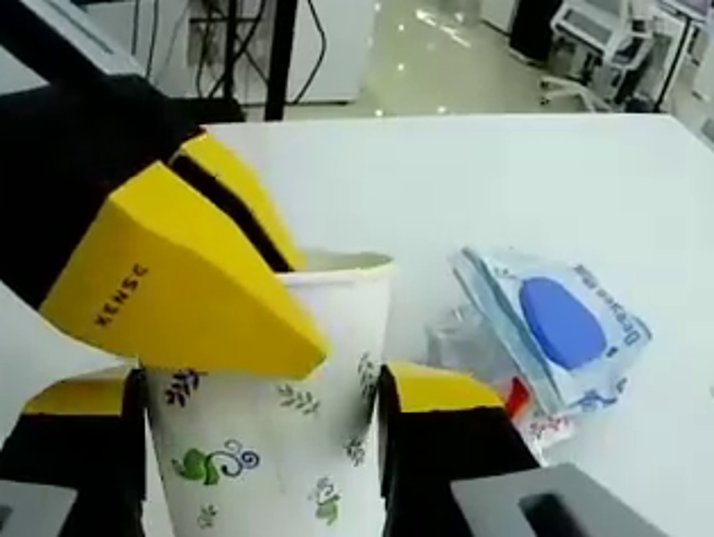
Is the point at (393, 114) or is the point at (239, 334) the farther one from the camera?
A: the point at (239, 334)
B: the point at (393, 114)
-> B
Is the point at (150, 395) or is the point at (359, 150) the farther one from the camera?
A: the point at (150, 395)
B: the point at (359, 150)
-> B
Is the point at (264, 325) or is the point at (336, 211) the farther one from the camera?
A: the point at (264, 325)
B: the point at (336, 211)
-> B
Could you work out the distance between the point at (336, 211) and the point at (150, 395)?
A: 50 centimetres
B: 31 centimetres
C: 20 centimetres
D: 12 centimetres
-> B
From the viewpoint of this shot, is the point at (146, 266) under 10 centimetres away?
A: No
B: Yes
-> B
